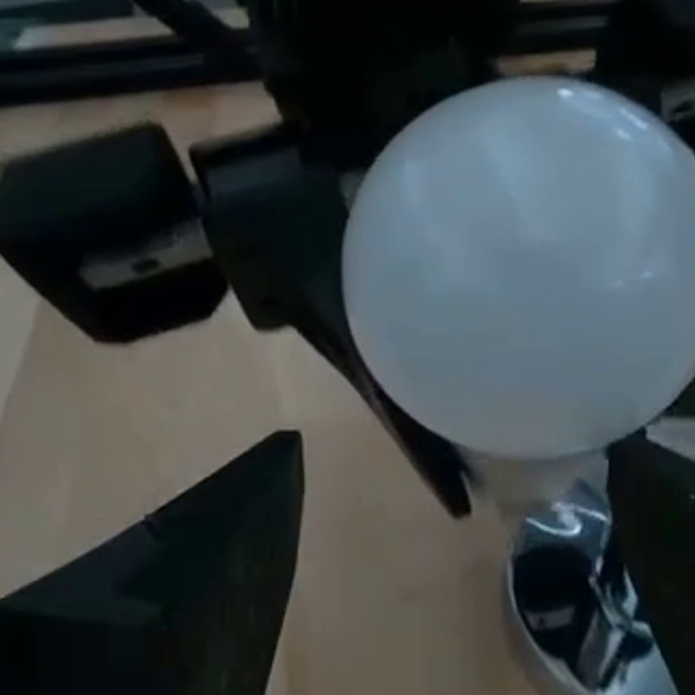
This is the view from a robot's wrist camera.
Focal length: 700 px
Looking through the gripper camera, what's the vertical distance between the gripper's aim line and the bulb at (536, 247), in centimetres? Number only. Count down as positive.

-3.4

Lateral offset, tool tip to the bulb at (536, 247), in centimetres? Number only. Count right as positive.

+0.9

